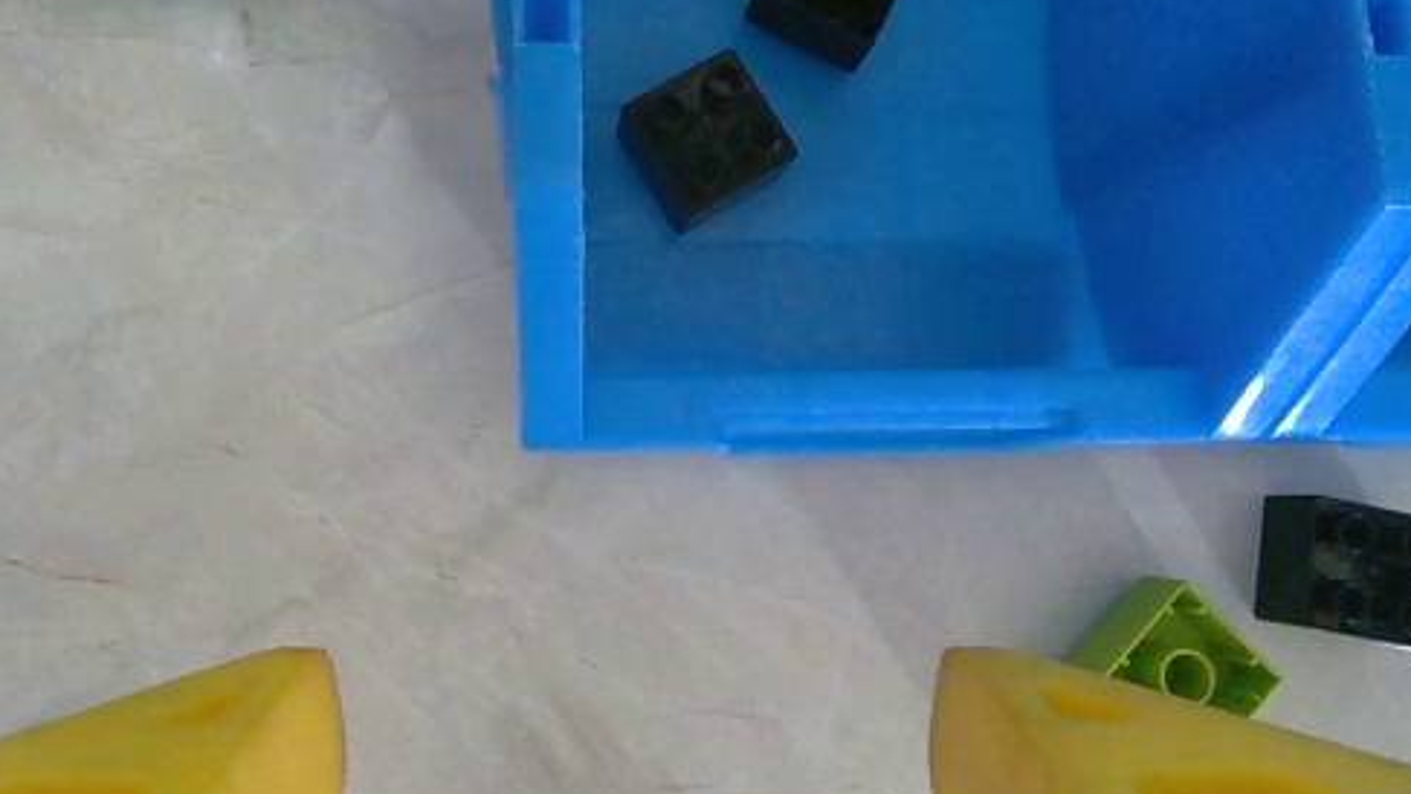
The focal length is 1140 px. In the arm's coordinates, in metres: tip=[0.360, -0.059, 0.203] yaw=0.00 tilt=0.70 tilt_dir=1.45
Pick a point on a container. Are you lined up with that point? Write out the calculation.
Container: at (1154, 163)
Where the gripper would land if lowered vertically: (558, 617)
Error right in the image ~ 0.133 m
Error up in the image ~ 0.098 m
Image right, in the arm's axes = (cos(yaw), sin(yaw)) = (cos(0.00), sin(0.00)) = (1.000, 0.000)
Image up, in the arm's axes = (-sin(yaw), cos(yaw)) = (0.000, 1.000)
Move = error right * image right + error up * image up = 0.133 * (1.000, 0.000) + 0.098 * (0.000, 1.000) = (0.133, 0.098) m
Goal = tip + move = (0.360, -0.059) + (0.133, 0.098) = (0.493, 0.039) m
Distance to move = sqrt(0.133**2 + 0.098**2) = 0.165 m
Lined up (within 0.02 m)? 0.165 >= 0.02, so no
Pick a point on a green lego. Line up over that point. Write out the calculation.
Green lego: at (1160, 638)
Where the gripper would land if lowered vertically: (558, 617)
Error right in the image ~ 0.140 m
Error up in the image ~ -0.007 m
Image right, in the arm's axes = (cos(yaw), sin(yaw)) = (cos(0.00), sin(0.00)) = (1.000, 0.000)
Image up, in the arm's axes = (-sin(yaw), cos(yaw)) = (0.000, 1.000)
Move = error right * image right + error up * image up = 0.140 * (1.000, 0.000) + (-0.007) * (0.000, 1.000) = (0.140, -0.007) m
Goal = tip + move = (0.360, -0.059) + (0.140, -0.007) = (0.500, -0.066) m
Distance to move = sqrt(0.140**2 + (-0.007)**2) = 0.140 m
Lined up before moving (within 0.02 m)? 0.140 >= 0.02, so no
